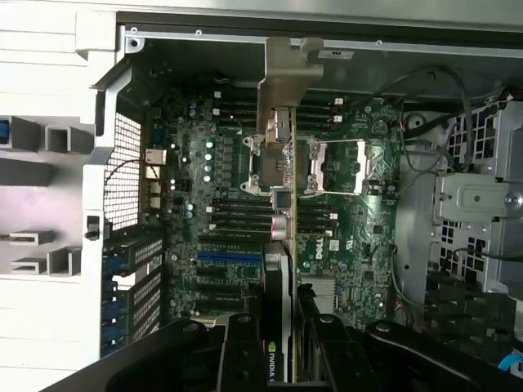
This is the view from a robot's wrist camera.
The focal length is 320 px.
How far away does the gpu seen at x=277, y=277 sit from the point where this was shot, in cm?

14.0

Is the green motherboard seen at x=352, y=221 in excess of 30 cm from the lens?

yes

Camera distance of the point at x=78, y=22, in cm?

24.6

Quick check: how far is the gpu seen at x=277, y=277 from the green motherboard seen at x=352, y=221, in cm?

27.8

